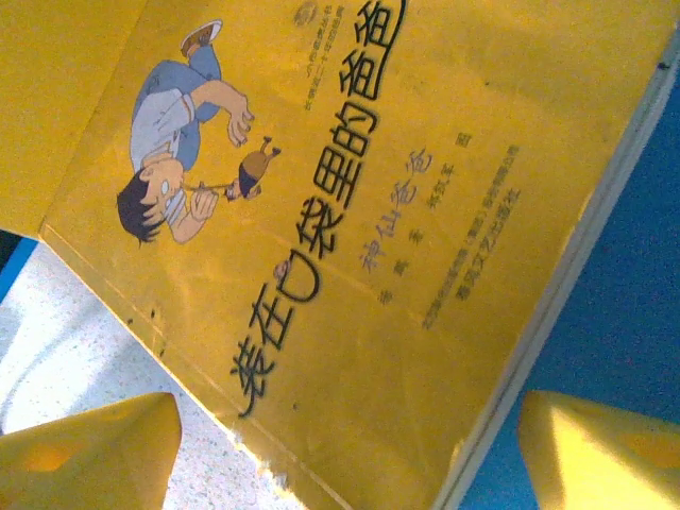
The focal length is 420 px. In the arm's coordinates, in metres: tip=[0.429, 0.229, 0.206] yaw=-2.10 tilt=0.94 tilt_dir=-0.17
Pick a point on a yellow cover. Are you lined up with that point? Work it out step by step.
Yellow cover: pixel (343, 273)
Going straight down, the gripper lands at: (357, 414)
Gap right in the image ≈ -0.002 m
Gap up in the image ≈ 0.035 m
Image right, in the arm's axes = (cos(yaw), sin(yaw)) = (cos(-2.10), sin(-2.10)) = (-0.505, -0.863)
Image up, in the arm's axes = (-sin(yaw), cos(yaw)) = (0.863, -0.505)
Move = gap right × image right + gap up × image up = -0.002 × (-0.505, -0.863) + 0.035 × (0.863, -0.505) = (0.031, -0.016) m
New position = tip + move = (0.429, 0.229) + (0.031, -0.016) = (0.460, 0.213) m
Length of the move = √(0.031² + (-0.016)²) = 0.035 m
Lined up (within 0.02 m)? 0.035 ≥ 0.02, so no
